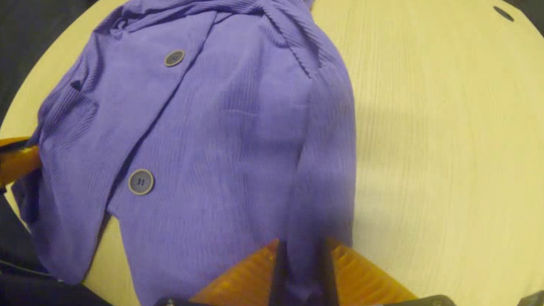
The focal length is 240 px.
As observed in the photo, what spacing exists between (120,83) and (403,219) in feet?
0.936

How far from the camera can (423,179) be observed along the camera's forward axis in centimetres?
14.4

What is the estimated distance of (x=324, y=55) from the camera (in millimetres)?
165

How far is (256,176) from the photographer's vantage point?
0.501 ft

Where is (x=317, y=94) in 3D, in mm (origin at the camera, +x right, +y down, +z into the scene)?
(31, -45, 157)

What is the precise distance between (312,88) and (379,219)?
0.114 m

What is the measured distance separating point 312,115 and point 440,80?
146 mm

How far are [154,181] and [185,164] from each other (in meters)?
0.028

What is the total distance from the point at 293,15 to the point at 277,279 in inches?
9.06

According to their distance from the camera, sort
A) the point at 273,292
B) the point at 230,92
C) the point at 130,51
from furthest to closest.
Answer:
the point at 130,51 > the point at 230,92 > the point at 273,292

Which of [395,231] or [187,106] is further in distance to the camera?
[187,106]

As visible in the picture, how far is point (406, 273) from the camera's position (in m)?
0.121

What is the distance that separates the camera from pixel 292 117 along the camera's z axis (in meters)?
0.162

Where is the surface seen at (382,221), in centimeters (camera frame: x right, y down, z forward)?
(7.2, 5.2, 13.8)

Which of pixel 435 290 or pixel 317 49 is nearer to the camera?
pixel 435 290

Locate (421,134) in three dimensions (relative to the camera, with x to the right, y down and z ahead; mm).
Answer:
(116, -16, 158)

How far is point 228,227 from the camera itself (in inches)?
5.51

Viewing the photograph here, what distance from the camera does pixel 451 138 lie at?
0.501 ft

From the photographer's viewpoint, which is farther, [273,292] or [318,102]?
[318,102]

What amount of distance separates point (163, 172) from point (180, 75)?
3.82 inches

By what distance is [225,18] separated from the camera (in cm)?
22.3

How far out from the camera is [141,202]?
0.496 feet

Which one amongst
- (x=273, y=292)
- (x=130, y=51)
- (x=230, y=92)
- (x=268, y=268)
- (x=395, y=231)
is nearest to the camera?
(x=273, y=292)
